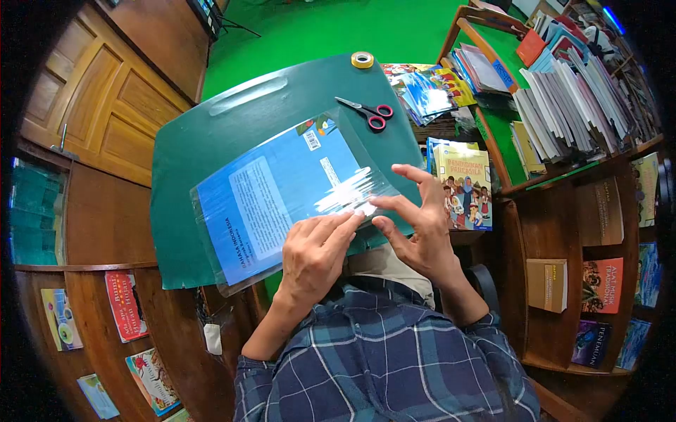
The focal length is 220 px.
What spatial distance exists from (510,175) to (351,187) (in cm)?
72.2

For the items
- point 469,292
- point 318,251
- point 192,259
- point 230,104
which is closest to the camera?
point 318,251

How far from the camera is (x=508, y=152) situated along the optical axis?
65.5 cm

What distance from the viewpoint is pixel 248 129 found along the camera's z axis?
372mm

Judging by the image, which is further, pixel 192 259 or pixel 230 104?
pixel 230 104

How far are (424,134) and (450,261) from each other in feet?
2.813

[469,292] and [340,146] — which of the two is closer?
[469,292]

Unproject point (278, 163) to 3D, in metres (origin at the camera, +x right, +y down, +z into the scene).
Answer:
(-0.109, -0.088, 0.360)

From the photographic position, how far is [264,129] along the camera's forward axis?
1.219 feet

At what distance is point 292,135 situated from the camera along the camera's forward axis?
36.4cm

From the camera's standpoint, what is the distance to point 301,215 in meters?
0.347

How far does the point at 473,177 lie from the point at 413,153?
44.3cm

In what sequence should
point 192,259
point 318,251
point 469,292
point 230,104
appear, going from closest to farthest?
point 318,251
point 469,292
point 192,259
point 230,104

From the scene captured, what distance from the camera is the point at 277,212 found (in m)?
0.348

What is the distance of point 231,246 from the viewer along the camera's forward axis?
0.342 metres

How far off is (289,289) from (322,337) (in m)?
0.074

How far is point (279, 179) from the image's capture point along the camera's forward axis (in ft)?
1.169

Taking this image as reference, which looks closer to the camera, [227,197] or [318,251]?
[318,251]

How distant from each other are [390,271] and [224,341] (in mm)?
718

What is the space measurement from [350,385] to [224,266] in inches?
11.21

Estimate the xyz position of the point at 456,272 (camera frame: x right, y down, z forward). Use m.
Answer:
(0.152, 0.078, 0.251)

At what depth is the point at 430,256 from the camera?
0.229 metres

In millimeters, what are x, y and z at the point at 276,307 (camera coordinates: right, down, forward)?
(-87, 126, 262)
